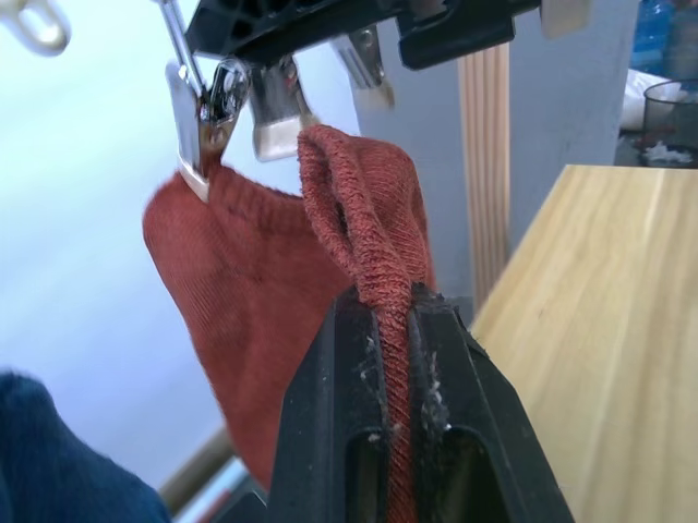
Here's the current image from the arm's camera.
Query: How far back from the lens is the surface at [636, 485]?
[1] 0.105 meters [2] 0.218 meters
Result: [2]
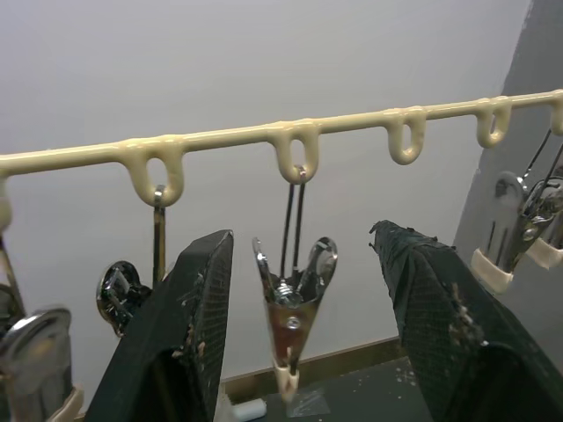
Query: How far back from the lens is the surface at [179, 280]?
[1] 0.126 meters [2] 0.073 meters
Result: [2]
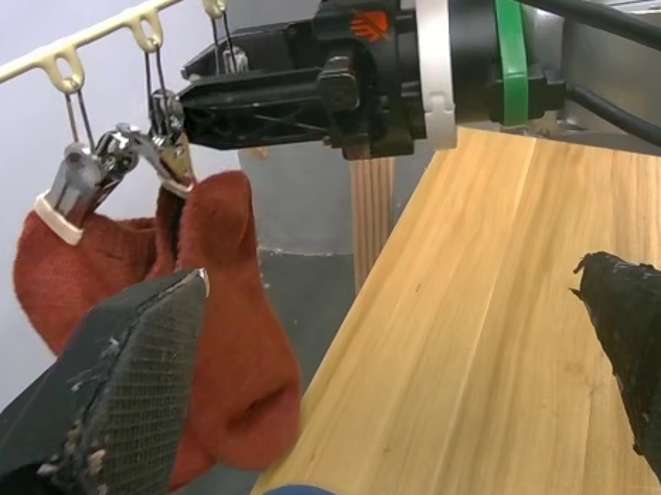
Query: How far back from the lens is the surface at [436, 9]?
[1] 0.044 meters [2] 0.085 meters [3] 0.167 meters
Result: [3]
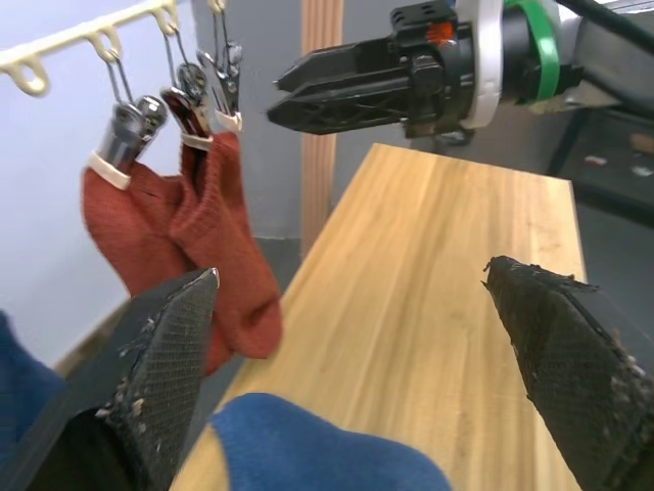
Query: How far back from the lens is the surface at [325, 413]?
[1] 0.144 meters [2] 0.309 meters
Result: [2]
